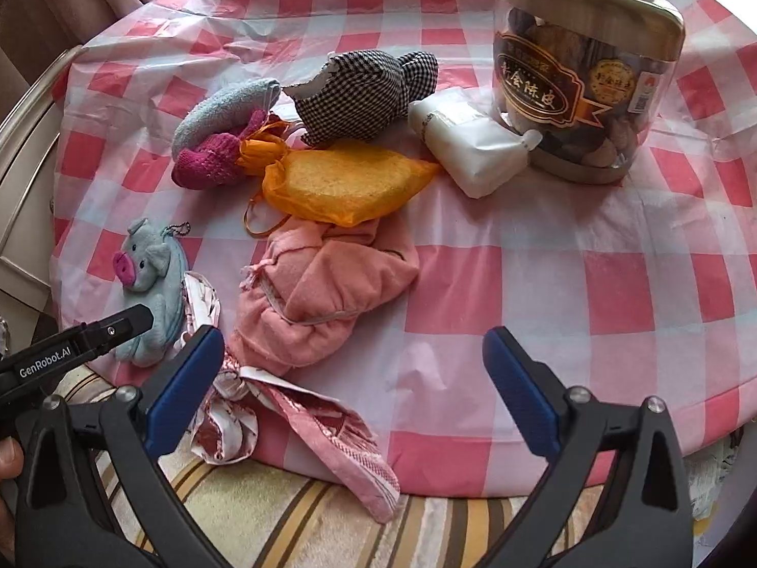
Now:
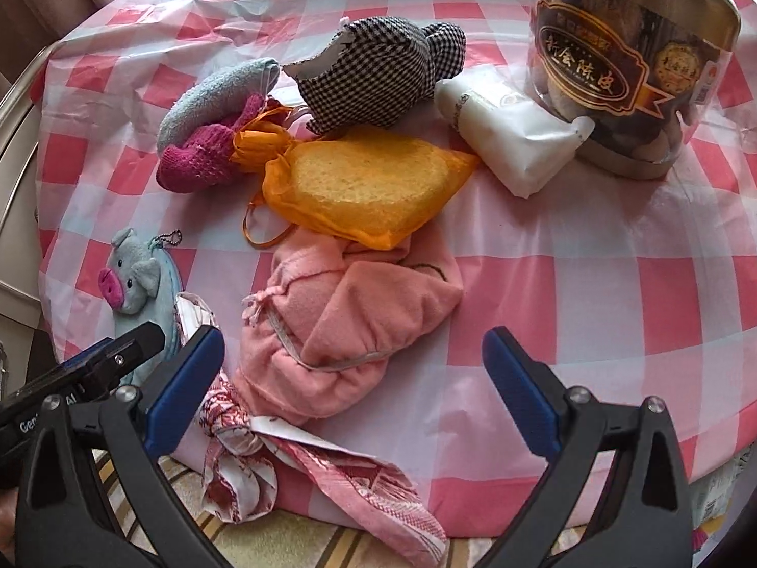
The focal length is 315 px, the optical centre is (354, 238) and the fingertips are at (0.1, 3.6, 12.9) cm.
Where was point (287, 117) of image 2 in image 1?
[285, 130]
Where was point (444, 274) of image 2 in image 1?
[404, 256]
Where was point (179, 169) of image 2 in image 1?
[192, 169]
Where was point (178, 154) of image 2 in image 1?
[192, 157]
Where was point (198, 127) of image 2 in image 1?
[209, 135]
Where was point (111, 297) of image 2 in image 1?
[124, 276]
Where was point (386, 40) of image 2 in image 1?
[364, 70]
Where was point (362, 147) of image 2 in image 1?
[344, 156]
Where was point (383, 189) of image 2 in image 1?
[355, 186]
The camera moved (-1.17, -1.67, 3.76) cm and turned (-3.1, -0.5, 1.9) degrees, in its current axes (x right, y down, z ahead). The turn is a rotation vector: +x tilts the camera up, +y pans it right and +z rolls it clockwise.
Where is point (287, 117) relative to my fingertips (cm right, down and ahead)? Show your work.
Match in image 1: (285, 130)
Lens distortion: small
Corrected for the turn = (285, 130) rotated by (3.1, 0.5, -1.9) degrees = (283, 113)
Parallax in x = 283 - 287 = -4 px, too small to triangulate
Estimated depth ≈ 21.2 cm
Right of the camera ≈ -4.8 cm
Down from the camera ≈ -8.8 cm
Offset = (right, down, depth) - fingertips = (-4.8, -8.8, 21.2) - (0.1, 3.6, 12.9) = (-4.9, -12.4, 8.3) cm
Between the fingers? no
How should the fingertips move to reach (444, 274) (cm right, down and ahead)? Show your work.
Match in image 1: (404, 256)
Lens distortion: small
Corrected for the turn = (404, 256) rotated by (3.1, 0.5, -1.9) degrees = (407, 237)
Parallax in x = 407 - 444 = -37 px
Pixels from centre = 407 - 354 = 53 px
Depth = (focal length × move right - pixels from centre × move ahead) / parallax = (315 × (-1.17) - 53 × 3.76) / (-37) = (-368.55 - 199.28) / (-37) = -567.83 / (-37) = 15.3 cm
Right of the camera ≈ 4.6 cm
Down from the camera ≈ 1.8 cm
Offset = (right, down, depth) - fingertips = (4.6, 1.8, 15.3) - (0.1, 3.6, 12.9) = (4.5, -1.8, 2.4) cm
Between the fingers? no
